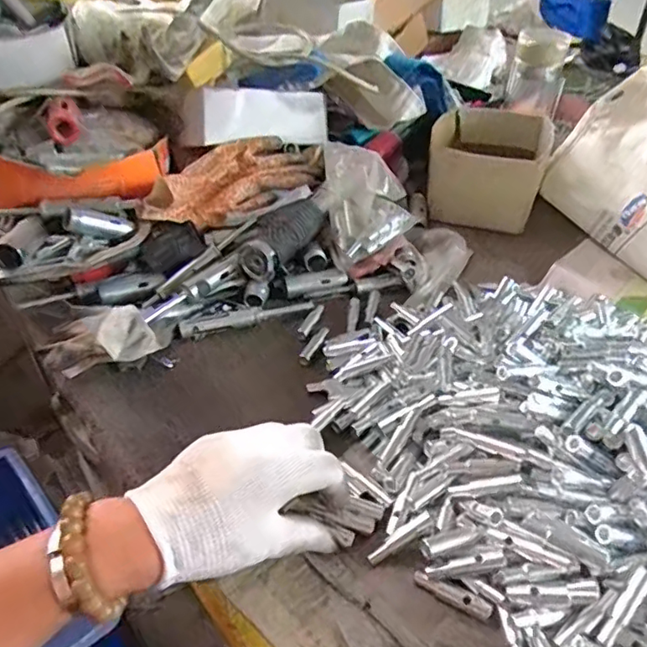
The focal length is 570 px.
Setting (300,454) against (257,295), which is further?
(257,295)

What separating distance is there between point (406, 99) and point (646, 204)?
313 millimetres

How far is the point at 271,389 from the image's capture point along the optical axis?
52.0cm

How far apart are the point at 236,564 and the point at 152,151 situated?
0.465m

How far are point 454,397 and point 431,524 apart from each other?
104mm

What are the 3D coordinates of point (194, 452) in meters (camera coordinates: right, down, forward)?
(-0.083, 0.083, 0.366)

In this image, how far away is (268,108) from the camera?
0.689 meters

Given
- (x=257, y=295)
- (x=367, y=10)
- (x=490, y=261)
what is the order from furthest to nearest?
(x=367, y=10)
(x=490, y=261)
(x=257, y=295)

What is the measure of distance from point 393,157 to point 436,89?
0.374 feet

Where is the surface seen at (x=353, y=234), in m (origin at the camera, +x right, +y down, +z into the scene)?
(0.033, -0.099, 0.632)

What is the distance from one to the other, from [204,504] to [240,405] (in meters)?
0.180

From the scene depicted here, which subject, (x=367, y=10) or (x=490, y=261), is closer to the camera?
(x=490, y=261)

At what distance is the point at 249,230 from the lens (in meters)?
0.634

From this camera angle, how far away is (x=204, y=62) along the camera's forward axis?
0.651 m

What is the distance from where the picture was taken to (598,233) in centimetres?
69.0

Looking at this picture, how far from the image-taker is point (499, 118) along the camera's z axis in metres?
0.796

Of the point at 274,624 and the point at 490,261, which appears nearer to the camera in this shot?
the point at 274,624

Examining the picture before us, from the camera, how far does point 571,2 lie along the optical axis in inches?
94.30

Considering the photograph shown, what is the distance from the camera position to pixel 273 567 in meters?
0.376

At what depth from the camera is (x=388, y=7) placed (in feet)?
3.254

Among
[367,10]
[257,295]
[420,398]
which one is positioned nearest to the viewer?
[420,398]

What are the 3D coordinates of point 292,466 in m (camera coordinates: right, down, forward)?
(-0.020, 0.089, 0.354)

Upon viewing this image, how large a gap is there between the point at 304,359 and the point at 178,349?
123 millimetres
